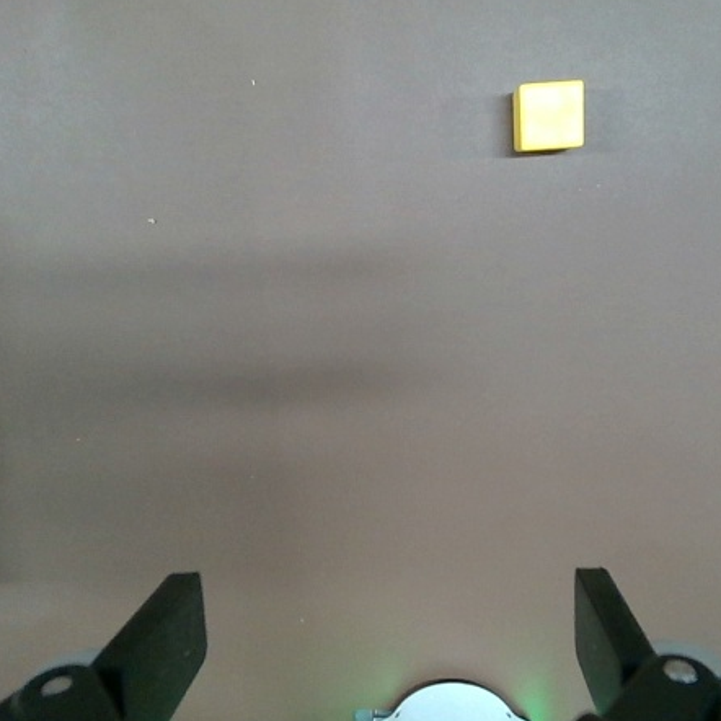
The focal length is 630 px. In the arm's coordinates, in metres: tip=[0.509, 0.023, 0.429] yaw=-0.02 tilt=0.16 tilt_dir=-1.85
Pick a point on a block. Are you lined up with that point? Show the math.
Block: pixel (548, 106)
Where the gripper would land: (434, 288)
Error right in the picture ≈ 0.094 m
Error up in the picture ≈ 0.154 m
Picture right, in the arm's axes = (cos(yaw), sin(yaw)) = (cos(-0.02), sin(-0.02)) = (1.000, -0.020)
Picture up, in the arm's axes = (-sin(yaw), cos(yaw)) = (0.020, 1.000)
Move = error right × picture right + error up × picture up = 0.094 × (1.000, -0.020) + 0.154 × (0.020, 1.000) = (0.097, 0.152) m
Goal = tip + move = (0.509, 0.023) + (0.097, 0.152) = (0.606, 0.175) m
Length of the move = √(0.097² + 0.152²) = 0.180 m
Lined up (within 0.02 m)? 0.180 ≥ 0.02, so no
